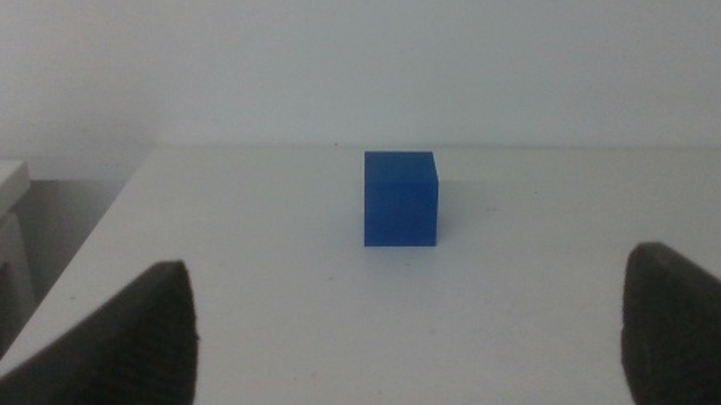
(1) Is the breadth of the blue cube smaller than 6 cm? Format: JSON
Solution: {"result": true}
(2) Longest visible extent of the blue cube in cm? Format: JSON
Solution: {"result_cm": 6.8}
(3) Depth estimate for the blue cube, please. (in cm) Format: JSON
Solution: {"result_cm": 47.8}
